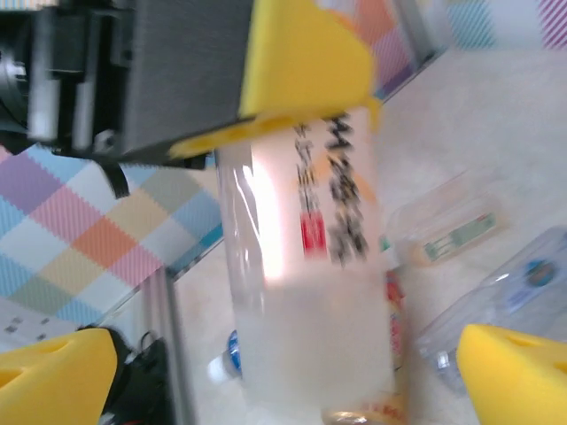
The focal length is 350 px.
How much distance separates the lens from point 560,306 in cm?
28.2

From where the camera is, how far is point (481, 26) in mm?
595

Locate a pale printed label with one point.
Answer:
[306,265]

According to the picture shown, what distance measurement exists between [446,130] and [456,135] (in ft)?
0.079

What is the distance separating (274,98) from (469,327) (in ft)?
0.250

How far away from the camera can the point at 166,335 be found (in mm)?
563

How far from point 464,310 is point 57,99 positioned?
29.4 cm

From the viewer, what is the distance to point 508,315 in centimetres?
26.4

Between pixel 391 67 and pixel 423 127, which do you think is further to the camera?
pixel 391 67

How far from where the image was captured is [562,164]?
1.214ft

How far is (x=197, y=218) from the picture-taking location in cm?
73.4

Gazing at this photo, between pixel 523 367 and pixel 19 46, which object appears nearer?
pixel 523 367

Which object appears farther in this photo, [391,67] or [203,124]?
[391,67]

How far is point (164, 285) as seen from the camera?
0.681 metres

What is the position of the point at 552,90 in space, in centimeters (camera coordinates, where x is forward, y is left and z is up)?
(44.9, -35.5, 16.0)

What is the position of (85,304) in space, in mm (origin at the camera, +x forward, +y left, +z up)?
(723, 406, -190)

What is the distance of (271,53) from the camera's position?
83mm

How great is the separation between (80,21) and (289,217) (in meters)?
0.083
